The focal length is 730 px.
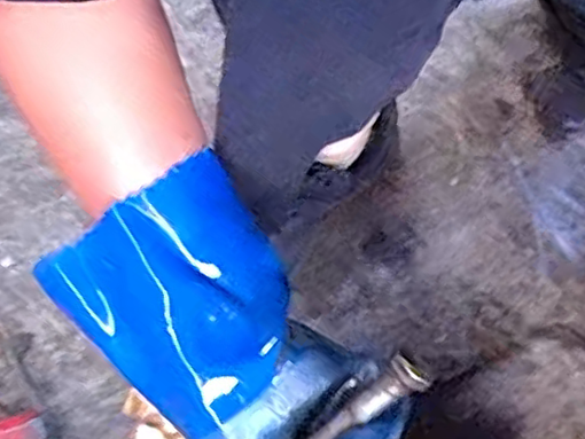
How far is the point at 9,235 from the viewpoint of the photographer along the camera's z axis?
59.6cm

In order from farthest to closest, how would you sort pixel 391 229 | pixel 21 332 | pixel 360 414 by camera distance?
pixel 391 229 → pixel 21 332 → pixel 360 414

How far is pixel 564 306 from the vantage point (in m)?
0.608

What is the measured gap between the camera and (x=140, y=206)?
1.071 feet

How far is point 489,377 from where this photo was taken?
0.577 metres

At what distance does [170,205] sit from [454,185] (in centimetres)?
38.3

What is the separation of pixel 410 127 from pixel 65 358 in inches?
13.98

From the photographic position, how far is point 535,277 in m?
0.618

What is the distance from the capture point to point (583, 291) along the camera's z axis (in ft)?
2.023

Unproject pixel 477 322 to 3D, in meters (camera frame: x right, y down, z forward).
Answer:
(0.149, 0.083, 0.597)

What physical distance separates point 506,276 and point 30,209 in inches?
15.78

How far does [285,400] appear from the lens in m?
0.329

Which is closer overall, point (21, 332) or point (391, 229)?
point (21, 332)

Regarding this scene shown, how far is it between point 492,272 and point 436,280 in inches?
1.95

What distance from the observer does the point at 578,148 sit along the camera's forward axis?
2.231ft

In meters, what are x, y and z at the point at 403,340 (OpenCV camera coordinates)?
(0.088, 0.097, 0.586)

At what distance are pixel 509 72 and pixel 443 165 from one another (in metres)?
0.124

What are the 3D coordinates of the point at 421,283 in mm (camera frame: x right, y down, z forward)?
(106, 53, 607)

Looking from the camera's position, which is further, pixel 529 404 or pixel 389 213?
pixel 389 213

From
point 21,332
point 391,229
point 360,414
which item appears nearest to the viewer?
point 360,414

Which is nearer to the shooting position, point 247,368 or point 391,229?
point 247,368

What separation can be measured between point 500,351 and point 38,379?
0.360m

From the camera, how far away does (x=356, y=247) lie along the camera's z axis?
0.620 metres
